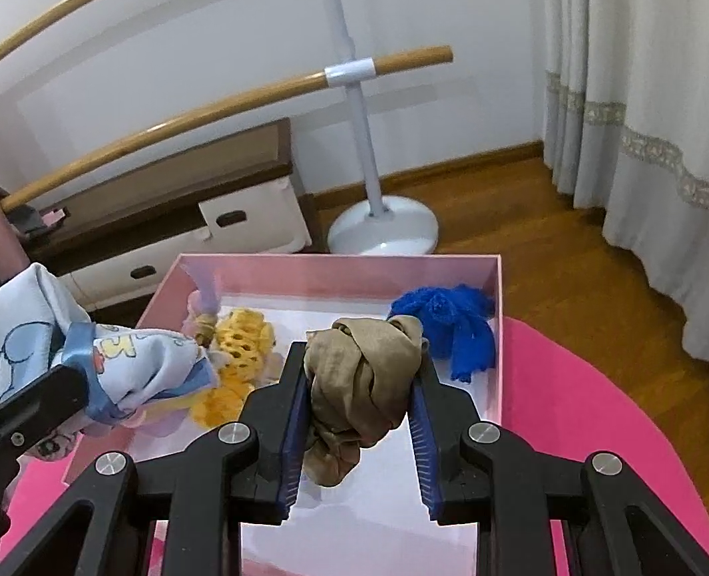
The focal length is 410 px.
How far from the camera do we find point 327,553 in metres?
0.232

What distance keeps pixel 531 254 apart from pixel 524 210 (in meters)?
0.260

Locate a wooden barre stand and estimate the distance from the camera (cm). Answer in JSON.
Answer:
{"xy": [351, 71], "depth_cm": 104.5}

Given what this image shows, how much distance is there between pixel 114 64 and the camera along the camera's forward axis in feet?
3.901

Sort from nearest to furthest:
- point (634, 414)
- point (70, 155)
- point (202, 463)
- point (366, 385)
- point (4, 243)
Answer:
point (202, 463), point (366, 385), point (634, 414), point (4, 243), point (70, 155)

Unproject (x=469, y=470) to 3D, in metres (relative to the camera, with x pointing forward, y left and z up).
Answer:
(0.077, -0.023, -0.038)

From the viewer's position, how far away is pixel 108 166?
4.775 ft

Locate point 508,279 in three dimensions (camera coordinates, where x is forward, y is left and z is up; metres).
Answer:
(1.382, -0.544, 0.024)

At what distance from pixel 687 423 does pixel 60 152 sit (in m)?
2.503

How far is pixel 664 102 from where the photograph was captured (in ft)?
2.734

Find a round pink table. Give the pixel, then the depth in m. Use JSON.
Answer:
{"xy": [614, 423], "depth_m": 0.249}

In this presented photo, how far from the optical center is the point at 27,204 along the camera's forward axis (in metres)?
1.366

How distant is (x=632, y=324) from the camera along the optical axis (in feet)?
3.682

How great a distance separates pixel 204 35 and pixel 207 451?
61.35 inches

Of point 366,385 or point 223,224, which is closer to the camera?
point 366,385

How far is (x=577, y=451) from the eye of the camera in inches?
9.63

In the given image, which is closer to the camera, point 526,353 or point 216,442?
point 216,442

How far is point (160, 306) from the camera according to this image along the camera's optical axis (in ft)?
1.173

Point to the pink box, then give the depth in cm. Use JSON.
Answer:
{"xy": [496, 329], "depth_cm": 28.5}

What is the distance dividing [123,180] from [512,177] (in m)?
1.724

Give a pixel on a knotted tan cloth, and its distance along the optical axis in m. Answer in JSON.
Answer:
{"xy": [361, 381], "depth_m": 0.107}
